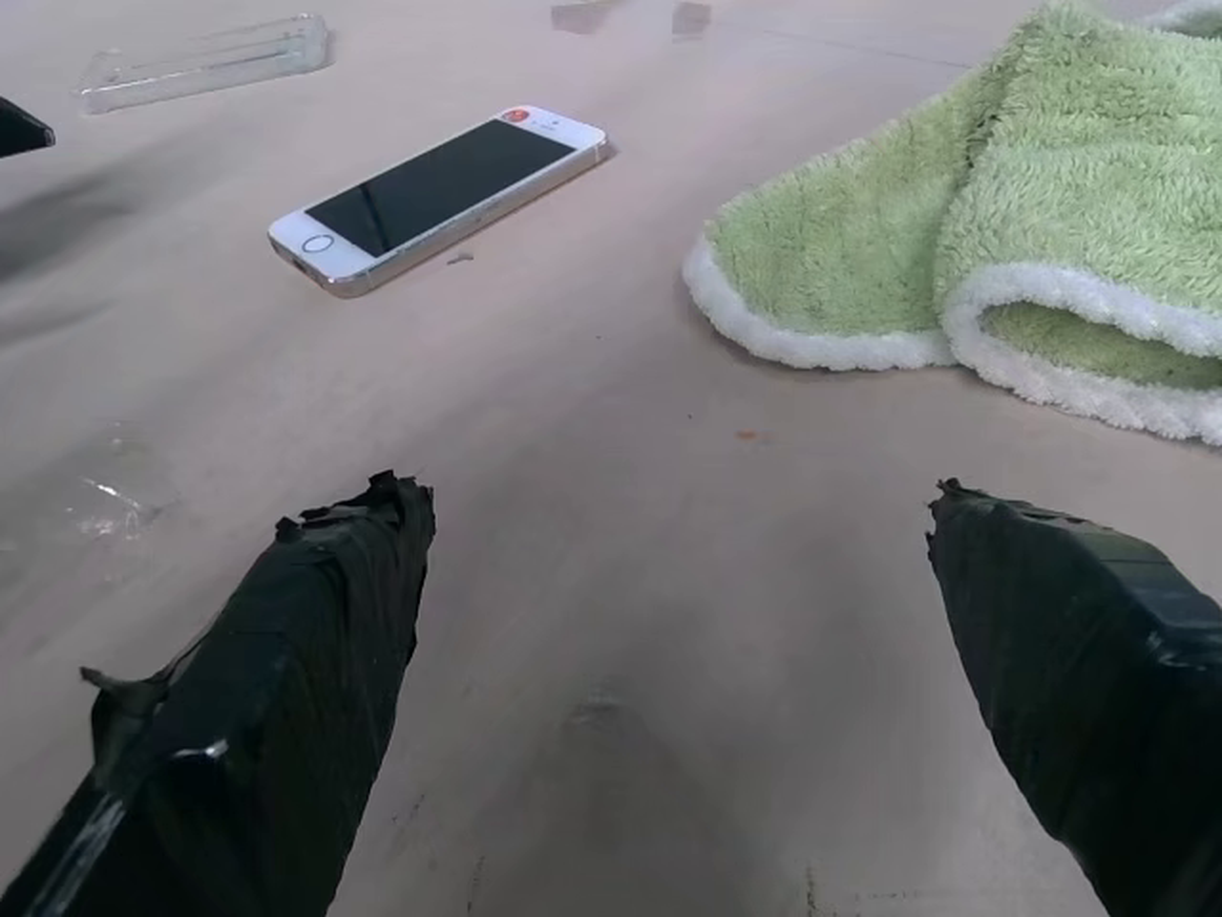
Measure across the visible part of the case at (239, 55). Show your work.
Physical size ≈ 13.5 cm
Edge pixels: (79, 87), (330, 38)
Apparent size = √((330 - 79)² + (87 - 38)²) = 256 px
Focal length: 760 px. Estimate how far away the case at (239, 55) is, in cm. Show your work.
Distance from the camera = focal length × physical size / apparent size = 760 × 13.5 / 256 = 40.1 cm
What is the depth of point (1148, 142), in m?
0.173
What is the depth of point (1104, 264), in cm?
15.9
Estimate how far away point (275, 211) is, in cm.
27.4
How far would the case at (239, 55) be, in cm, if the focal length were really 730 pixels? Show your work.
Distance from the camera = focal length × physical size / apparent size = 730 × 13.5 / 256 = 38.5 cm
